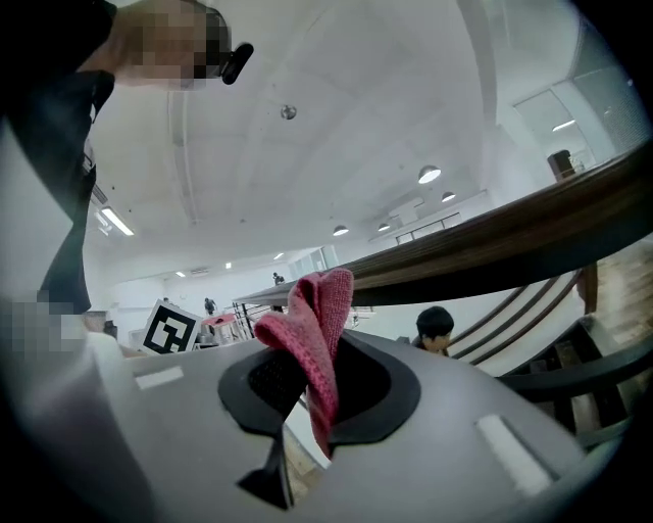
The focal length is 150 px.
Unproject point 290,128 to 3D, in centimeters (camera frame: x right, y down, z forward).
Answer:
(-64.0, -222.4, 224.1)

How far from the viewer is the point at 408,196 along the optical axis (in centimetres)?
556.5

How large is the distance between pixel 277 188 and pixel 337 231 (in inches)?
84.28

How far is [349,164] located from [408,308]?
347.4cm

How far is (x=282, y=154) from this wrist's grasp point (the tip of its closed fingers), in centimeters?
348.3

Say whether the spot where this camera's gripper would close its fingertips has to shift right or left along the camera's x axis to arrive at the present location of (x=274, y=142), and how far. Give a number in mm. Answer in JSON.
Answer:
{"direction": "left", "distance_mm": 955}

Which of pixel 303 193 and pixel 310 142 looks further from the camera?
pixel 303 193

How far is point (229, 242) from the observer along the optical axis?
4173 mm

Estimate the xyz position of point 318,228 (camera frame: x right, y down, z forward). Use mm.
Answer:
(-293, -986, 5857)

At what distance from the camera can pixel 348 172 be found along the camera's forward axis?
12.409 feet

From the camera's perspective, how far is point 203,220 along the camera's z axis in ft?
11.829

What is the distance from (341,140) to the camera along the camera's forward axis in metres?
2.773

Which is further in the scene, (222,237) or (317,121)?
(222,237)

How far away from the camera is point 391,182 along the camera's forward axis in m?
4.551

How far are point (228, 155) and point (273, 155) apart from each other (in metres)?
0.895

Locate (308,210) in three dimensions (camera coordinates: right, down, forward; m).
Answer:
(-0.619, -1.494, 5.217)

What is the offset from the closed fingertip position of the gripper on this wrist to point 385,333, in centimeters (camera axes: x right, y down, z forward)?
(81.5, 104.4, 179.6)

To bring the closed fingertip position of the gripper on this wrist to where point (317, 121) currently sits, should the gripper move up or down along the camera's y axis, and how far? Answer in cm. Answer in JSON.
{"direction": "up", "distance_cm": 242.9}

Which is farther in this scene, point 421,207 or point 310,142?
point 421,207

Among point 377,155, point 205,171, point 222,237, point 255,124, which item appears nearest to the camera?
point 255,124

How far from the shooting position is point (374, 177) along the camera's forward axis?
4180 mm

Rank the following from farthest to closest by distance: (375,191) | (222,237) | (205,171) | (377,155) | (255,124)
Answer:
(375,191) → (222,237) → (377,155) → (205,171) → (255,124)

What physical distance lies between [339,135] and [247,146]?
178.8 cm

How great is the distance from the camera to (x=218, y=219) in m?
3.830

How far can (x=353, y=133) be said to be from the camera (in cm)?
264.5

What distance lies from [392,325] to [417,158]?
4376mm

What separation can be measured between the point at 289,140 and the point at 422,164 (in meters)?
3.894
